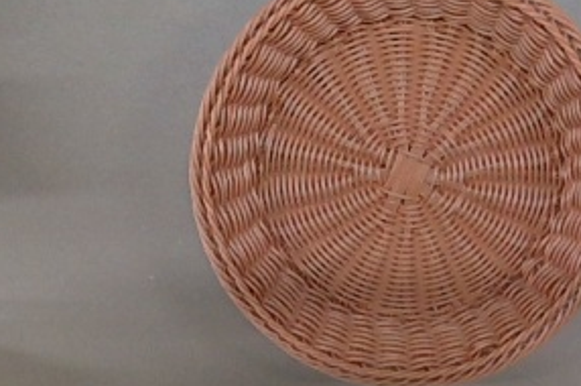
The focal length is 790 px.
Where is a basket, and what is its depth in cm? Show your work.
Pixel: (409, 157)
Opposite edges: (255, 324), (564, 15)
Size in pixels = sqrt((564 - 255)^2 + (324 - 15)^2) = 437 px
Physical size: about 29.1 cm
Depth = focal length * physical size / size in pixels = 790 * 29.1 / 437 = 52.6 cm
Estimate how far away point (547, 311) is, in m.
0.553
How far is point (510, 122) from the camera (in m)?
0.560
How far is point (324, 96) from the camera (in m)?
0.558
